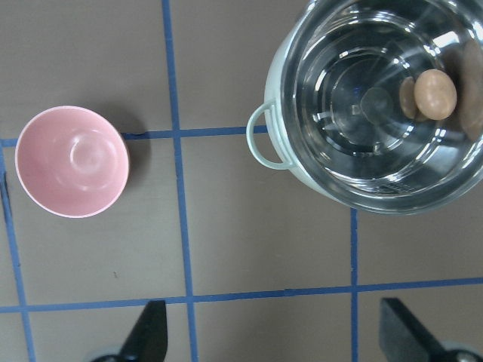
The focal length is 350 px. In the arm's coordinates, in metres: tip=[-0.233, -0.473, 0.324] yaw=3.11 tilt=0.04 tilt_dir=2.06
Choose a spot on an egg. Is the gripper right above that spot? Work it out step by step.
Egg: pixel (435, 90)
Spot straight below the gripper: (248, 191)
Error right in the picture: about 0.210 m
Error up in the picture: about 0.126 m
Picture right, in the arm's axes = (cos(yaw), sin(yaw)) = (cos(3.11), sin(3.11)) = (-1.000, 0.032)
Picture up, in the arm's axes = (-sin(yaw), cos(yaw)) = (-0.032, -1.000)
Move = error right * picture right + error up * picture up = 0.210 * (-1.000, 0.032) + 0.126 * (-0.032, -1.000) = (-0.214, -0.119) m
Goal = tip + move = (-0.233, -0.473) + (-0.214, -0.119) = (-0.447, -0.592) m
Length of the move = sqrt((-0.214)^2 + (-0.119)^2) = 0.245 m
Lined up (within 0.02 m)? 0.245 >= 0.02, so no
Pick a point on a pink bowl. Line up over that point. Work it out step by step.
Pink bowl: pixel (71, 154)
Spot straight below the gripper: (248, 191)
Error right in the picture: about -0.233 m
Error up in the picture: about 0.055 m
Picture right, in the arm's axes = (cos(yaw), sin(yaw)) = (cos(3.11), sin(3.11)) = (-1.000, 0.032)
Picture up, in the arm's axes = (-sin(yaw), cos(yaw)) = (-0.032, -1.000)
Move = error right * picture right + error up * picture up = -0.233 * (-1.000, 0.032) + 0.055 * (-0.032, -1.000) = (0.231, -0.062) m
Goal = tip + move = (-0.233, -0.473) + (0.231, -0.062) = (-0.002, -0.535) m
Length of the move = sqrt(0.231^2 + (-0.062)^2) = 0.239 m
Lined up to begin with (within 0.02 m)? 0.239 >= 0.02, so no
